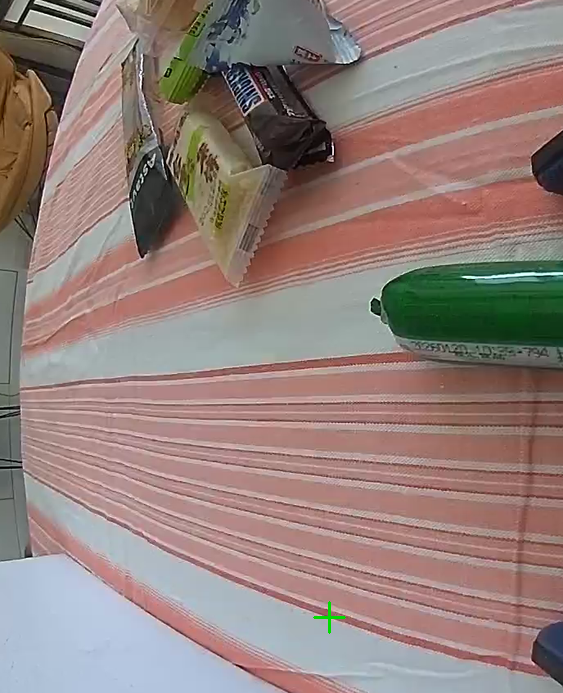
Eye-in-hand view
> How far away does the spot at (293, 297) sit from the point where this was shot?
In camera coordinates, the spot at (293, 297) has a depth of 17.0 centimetres.
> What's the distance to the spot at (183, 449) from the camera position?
The spot at (183, 449) sits 21.6 centimetres from the camera.
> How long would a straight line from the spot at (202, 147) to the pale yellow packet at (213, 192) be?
The real-world distance between the spot at (202, 147) and the pale yellow packet at (213, 192) is approximately 2.4 centimetres.
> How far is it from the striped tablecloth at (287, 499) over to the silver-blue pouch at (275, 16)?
The distance from the striped tablecloth at (287, 499) to the silver-blue pouch at (275, 16) is 17.0 centimetres.
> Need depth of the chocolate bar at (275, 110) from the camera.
The distance between the lens and the chocolate bar at (275, 110) is 16.6 centimetres.
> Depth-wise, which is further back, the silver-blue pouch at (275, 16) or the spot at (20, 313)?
Comparing the silver-blue pouch at (275, 16) with the spot at (20, 313), the object at greater depth is the spot at (20, 313).
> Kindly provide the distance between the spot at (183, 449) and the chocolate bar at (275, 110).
The chocolate bar at (275, 110) lies at a distance from the spot at (183, 449) of about 14.2 centimetres.
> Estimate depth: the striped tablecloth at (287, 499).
The photo places the striped tablecloth at (287, 499) at a depth of 16.5 centimetres.
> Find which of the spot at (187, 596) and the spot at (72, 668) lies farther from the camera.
Depth comparison of the spot at (187, 596) and the spot at (72, 668): the farther is the spot at (187, 596).
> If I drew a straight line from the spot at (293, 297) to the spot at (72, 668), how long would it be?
The distance of the spot at (293, 297) from the spot at (72, 668) is about 17.7 centimetres.
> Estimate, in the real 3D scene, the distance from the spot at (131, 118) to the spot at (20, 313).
From the spot at (131, 118) to the spot at (20, 313) it is 254.0 centimetres.
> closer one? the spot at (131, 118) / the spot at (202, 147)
Measured from the camera, the closer of the spot at (131, 118) and the spot at (202, 147) is the spot at (202, 147).
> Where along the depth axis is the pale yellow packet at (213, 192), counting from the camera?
From the viewpoint of this photo, the pale yellow packet at (213, 192) is 18.1 centimetres away.
